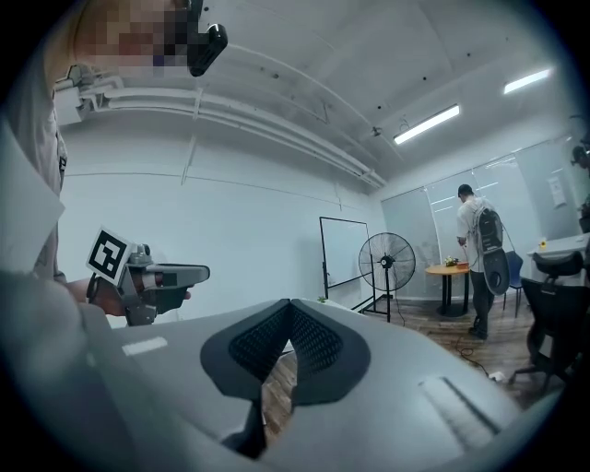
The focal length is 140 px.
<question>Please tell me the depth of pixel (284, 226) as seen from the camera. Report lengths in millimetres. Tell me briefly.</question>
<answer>The estimated depth of pixel (284, 226) from the camera is 1769 millimetres.</answer>
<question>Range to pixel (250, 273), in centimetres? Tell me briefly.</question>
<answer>From the lens, pixel (250, 273) is about 142.0 centimetres away.</answer>
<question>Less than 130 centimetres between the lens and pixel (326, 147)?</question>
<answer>No</answer>
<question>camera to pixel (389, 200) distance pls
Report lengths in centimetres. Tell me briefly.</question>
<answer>Relative to the camera, pixel (389, 200) sits at a depth of 280.4 centimetres.</answer>
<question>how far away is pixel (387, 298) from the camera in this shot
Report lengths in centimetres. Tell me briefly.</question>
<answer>The range from the camera to pixel (387, 298) is 159.8 centimetres.</answer>
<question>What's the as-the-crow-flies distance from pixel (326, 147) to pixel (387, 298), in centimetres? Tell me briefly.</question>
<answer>The distance from pixel (326, 147) to pixel (387, 298) is 226.1 centimetres.</answer>
